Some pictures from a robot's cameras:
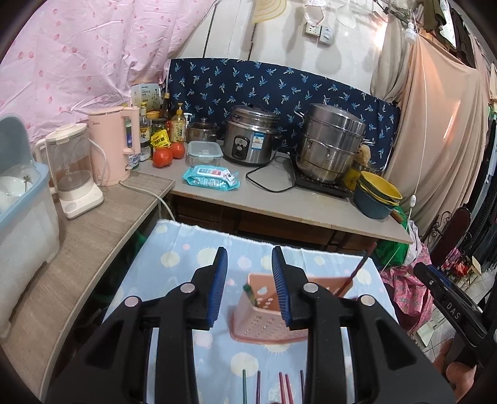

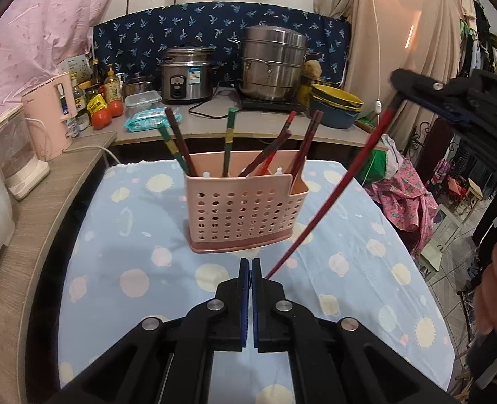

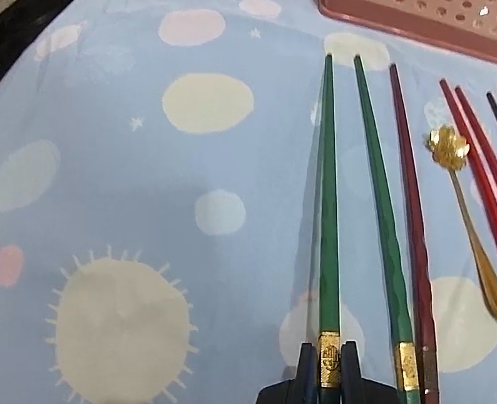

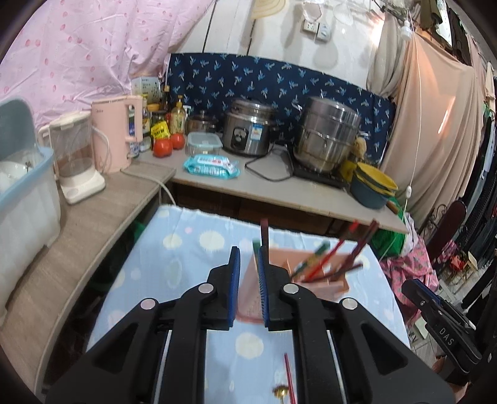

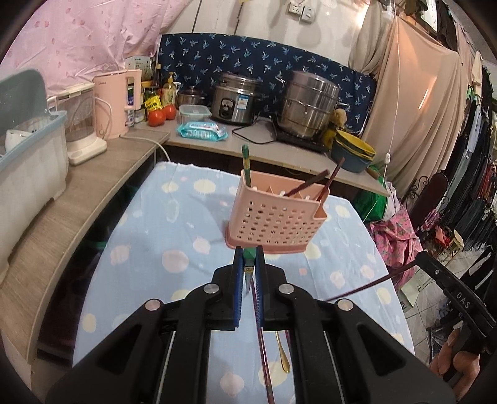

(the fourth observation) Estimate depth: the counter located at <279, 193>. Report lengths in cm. 67.7 centimetres
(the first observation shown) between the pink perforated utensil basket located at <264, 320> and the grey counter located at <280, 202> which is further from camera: The grey counter
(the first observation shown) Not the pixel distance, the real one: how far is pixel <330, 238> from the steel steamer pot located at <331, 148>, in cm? 40.7 centimetres
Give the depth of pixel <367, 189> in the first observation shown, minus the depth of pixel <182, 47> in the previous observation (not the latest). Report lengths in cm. -19.3 centimetres
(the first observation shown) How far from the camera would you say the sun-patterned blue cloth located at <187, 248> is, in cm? 43.4 centimetres
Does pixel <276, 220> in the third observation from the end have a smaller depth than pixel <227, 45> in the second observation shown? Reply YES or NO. YES
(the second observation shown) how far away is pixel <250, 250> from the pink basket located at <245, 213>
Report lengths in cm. 8.3 centimetres
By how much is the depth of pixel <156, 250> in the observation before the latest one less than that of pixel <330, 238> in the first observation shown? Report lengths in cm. 44.9 centimetres
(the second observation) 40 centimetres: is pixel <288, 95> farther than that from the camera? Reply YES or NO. YES
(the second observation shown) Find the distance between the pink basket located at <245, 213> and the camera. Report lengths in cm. 29.4 centimetres
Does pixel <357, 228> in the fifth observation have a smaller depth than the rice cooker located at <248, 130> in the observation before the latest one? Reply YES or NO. YES
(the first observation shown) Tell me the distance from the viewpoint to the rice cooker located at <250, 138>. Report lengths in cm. 79.8 centimetres
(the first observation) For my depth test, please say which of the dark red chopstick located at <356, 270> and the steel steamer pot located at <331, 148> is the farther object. The steel steamer pot
